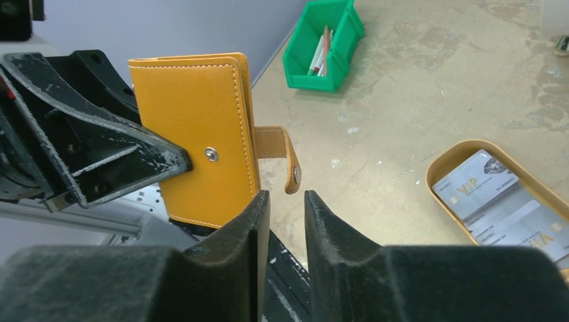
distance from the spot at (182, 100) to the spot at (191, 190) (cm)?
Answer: It comes to 6 cm.
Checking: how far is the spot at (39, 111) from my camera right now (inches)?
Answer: It's about 7 in away.
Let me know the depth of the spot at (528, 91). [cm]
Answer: 41 cm, roughly.
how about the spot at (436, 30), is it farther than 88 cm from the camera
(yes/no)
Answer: No
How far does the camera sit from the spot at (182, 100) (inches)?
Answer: It's roughly 6 in from the lens.
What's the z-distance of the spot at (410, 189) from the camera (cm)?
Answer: It's roughly 45 cm from the lens.
